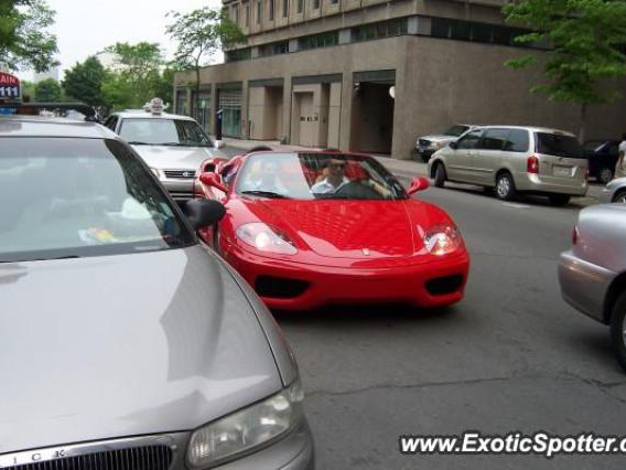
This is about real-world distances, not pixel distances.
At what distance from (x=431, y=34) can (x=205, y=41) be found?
78.5 ft

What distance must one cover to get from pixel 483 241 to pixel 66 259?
7.86 m

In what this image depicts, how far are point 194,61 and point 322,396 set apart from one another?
49719mm

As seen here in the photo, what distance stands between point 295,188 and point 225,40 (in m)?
45.1

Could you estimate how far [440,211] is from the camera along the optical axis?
6348 millimetres

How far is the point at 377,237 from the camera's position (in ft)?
18.2

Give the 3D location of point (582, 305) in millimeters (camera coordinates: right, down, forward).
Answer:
(1920, 499, 4964)

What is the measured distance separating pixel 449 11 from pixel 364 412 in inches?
1161

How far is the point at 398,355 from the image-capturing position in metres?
4.82

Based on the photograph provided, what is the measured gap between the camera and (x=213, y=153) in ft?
39.7

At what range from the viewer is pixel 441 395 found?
413 centimetres

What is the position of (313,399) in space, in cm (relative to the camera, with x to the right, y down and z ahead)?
(0, 95, 403)

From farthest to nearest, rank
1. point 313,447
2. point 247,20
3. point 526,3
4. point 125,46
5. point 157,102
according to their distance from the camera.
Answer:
1. point 125,46
2. point 247,20
3. point 526,3
4. point 157,102
5. point 313,447

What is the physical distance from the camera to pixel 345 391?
13.7ft

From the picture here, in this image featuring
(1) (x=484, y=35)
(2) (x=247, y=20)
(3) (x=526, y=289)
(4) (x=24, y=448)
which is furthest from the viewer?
(2) (x=247, y=20)

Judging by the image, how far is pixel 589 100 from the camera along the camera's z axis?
22086 millimetres

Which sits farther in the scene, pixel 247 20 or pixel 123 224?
pixel 247 20

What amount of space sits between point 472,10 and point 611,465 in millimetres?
30540

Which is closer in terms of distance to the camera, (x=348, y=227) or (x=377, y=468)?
(x=377, y=468)

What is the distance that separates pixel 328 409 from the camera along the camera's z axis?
12.8 feet

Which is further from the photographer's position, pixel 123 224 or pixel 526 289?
pixel 526 289

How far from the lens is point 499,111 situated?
105ft

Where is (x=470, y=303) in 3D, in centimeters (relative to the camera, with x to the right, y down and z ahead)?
(142, 62, 630)
